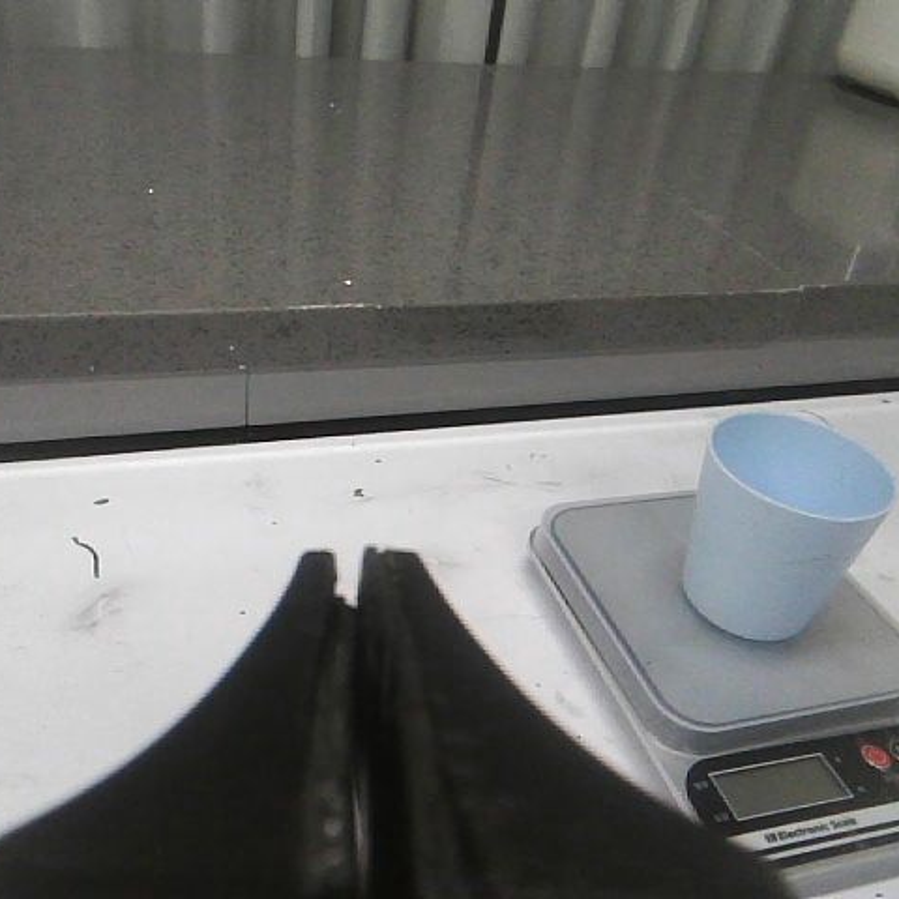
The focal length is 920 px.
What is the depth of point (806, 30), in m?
1.222
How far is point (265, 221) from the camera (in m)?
0.637
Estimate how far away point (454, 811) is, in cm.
6.7
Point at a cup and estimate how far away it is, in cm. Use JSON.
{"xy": [765, 570], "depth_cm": 38.7}
